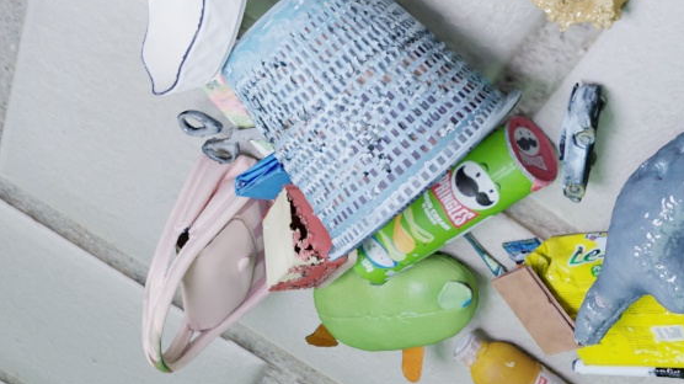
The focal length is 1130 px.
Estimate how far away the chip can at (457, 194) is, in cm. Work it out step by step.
Edges: (371, 282), (547, 136)
True size across the line of sight: about 22.4 cm
Size in pixels = sqrt((547 - 371)^2 + (282 - 136)^2) = 229 px
Distance = focal length * true size / size in pixels = 1130 * 22.4 / 229 = 110.5 cm
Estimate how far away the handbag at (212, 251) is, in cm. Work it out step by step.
Edges: (202, 155), (188, 362)
True size across the line of sight: about 22.5 cm
Size in pixels = sqrt((202 - 188)^2 + (362 - 155)^2) = 207 px
Distance = focal length * true size / size in pixels = 1130 * 22.5 / 207 = 122.8 cm
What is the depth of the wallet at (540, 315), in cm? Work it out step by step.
Edges: (509, 271), (569, 351)
True size across the line of sight: about 10.3 cm
Size in pixels = sqrt((569 - 509)^2 + (351 - 271)^2) = 100 px
Distance = focal length * true size / size in pixels = 1130 * 10.3 / 100 = 116.4 cm
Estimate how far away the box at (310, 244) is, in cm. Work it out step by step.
Edges: (294, 185), (294, 290)
True size across the line of sight: about 10.6 cm
Size in pixels = 290 - 185 = 105 px
Distance = focal length * true size / size in pixels = 1130 * 10.6 / 105 = 114.1 cm
